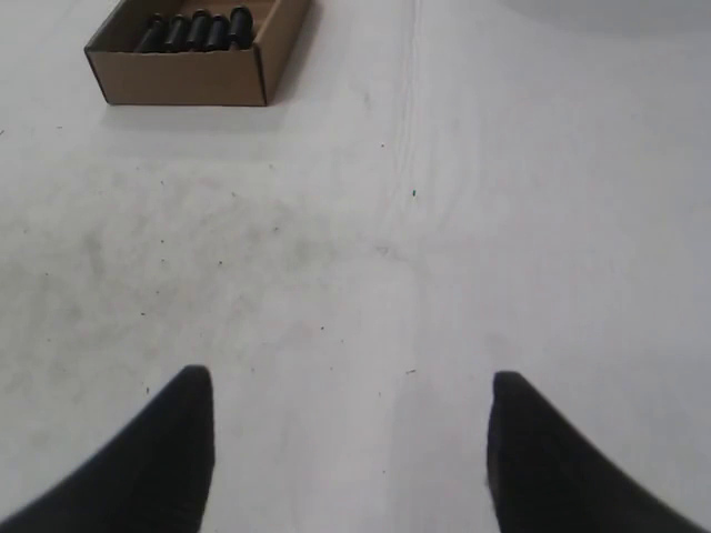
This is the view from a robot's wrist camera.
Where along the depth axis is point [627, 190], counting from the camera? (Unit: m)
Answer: 0.285
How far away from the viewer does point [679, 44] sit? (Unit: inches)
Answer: 15.0
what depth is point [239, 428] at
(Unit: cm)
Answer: 20.8
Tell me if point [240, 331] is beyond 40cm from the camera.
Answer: no
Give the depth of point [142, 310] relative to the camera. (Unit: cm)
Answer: 25.3
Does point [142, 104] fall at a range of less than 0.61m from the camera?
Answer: yes
